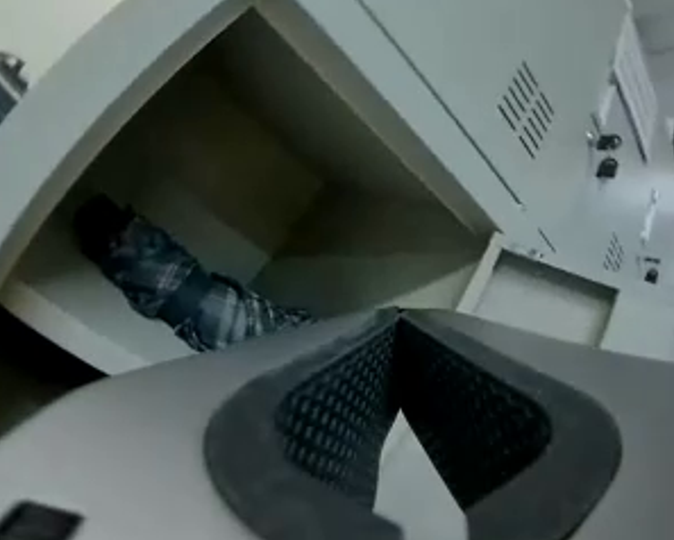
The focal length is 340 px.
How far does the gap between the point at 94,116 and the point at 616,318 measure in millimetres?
305

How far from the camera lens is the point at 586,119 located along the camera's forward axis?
0.946 ft

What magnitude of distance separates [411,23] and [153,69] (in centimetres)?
15.2

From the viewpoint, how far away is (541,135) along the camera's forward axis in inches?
9.93

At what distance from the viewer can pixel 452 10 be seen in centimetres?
17.9

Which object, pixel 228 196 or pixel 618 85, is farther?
pixel 228 196

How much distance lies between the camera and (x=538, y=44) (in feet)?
0.742

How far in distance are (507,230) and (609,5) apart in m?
0.389

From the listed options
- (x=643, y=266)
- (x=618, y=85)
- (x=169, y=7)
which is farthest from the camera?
(x=643, y=266)

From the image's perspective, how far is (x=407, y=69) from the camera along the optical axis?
17.8 cm

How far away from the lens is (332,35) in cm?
15.3

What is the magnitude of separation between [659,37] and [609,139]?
171.3 cm

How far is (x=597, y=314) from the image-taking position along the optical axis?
0.201 m

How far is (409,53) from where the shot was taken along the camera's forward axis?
6.89 inches

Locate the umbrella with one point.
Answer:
(180, 282)

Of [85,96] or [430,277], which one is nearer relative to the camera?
[85,96]

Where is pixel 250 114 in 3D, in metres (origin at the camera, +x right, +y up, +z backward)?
(-0.146, 0.240, -0.509)

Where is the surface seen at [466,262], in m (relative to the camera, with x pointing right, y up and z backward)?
(0.111, 0.003, -0.288)
